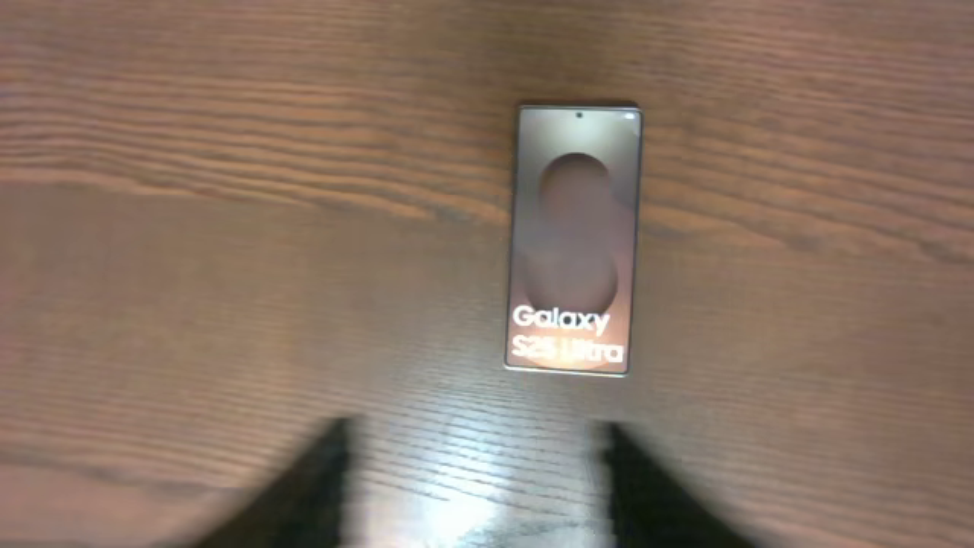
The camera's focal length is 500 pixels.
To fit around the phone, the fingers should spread 7.6 cm.
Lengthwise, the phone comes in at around 16.5 cm.
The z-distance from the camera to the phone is 30.5 cm.
